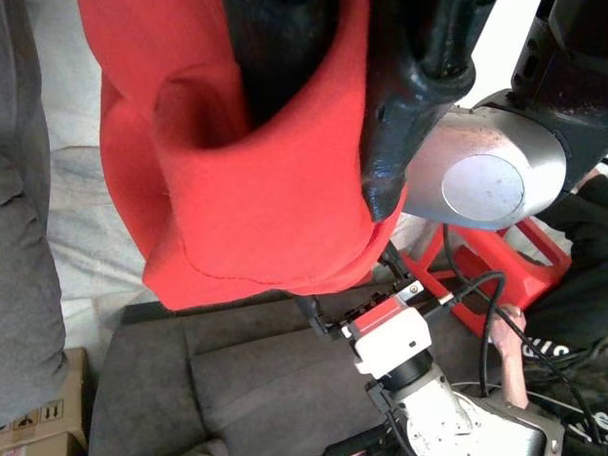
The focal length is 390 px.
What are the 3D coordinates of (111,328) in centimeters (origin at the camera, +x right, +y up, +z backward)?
(-55.4, -29.1, -111.1)

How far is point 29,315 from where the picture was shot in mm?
340

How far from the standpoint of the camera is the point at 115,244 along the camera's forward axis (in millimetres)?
951

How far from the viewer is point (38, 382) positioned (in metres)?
0.373

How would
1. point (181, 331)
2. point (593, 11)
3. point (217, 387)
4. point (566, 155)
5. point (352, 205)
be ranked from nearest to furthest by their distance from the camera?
point (352, 205) < point (593, 11) < point (566, 155) < point (217, 387) < point (181, 331)

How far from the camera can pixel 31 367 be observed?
35.6 centimetres

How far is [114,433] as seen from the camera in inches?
32.35

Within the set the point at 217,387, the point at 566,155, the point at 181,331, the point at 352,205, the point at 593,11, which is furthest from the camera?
the point at 181,331

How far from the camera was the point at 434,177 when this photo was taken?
0.920 feet

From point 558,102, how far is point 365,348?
0.203 metres

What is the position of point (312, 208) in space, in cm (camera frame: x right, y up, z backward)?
(0.1, 0.3, -6.3)

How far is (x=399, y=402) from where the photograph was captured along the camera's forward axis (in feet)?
0.894

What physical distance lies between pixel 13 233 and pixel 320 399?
81.0 cm

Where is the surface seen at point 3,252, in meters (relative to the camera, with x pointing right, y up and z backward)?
(-0.242, -0.020, -0.310)

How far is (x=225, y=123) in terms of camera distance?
0.060 m

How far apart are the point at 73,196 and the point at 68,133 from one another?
0.489ft

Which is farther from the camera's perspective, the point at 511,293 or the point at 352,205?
the point at 511,293

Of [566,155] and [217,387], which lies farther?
[217,387]

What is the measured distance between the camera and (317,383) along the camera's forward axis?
0.960 meters

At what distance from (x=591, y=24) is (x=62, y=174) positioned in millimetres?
899

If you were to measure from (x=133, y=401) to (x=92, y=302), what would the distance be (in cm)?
31.0

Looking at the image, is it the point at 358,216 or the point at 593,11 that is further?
the point at 593,11

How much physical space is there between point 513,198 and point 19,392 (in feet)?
1.476
